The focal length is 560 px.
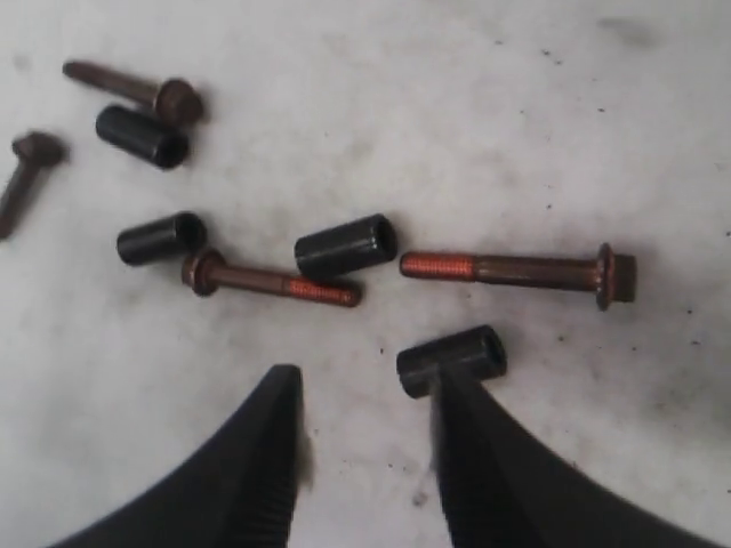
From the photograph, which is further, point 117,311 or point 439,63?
point 117,311

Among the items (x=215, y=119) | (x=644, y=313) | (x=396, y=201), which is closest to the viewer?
(x=644, y=313)

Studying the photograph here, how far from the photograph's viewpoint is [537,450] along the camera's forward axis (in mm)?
83

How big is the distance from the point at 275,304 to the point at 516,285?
98 mm

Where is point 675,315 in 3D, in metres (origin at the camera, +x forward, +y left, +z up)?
(0.173, -0.095, -0.020)

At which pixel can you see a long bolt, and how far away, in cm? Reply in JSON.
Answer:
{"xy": [520, 272], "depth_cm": 18.2}

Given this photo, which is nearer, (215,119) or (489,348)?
(489,348)

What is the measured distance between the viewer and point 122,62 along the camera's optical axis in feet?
0.79

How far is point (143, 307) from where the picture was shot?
26.1 cm

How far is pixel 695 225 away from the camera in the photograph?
0.548 feet

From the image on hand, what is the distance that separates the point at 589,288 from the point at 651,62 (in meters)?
0.07

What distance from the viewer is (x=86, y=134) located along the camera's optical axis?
25.7 centimetres

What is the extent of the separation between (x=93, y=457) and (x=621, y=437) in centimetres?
25.3

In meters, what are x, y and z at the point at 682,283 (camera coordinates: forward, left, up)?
(0.171, -0.096, -0.010)

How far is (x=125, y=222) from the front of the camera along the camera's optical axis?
10.10 inches

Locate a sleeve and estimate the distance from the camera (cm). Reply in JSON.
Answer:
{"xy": [451, 355], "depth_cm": 19.1}

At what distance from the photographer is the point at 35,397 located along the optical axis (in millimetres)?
302

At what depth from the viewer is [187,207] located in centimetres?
24.1

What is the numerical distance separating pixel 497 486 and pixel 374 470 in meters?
0.16
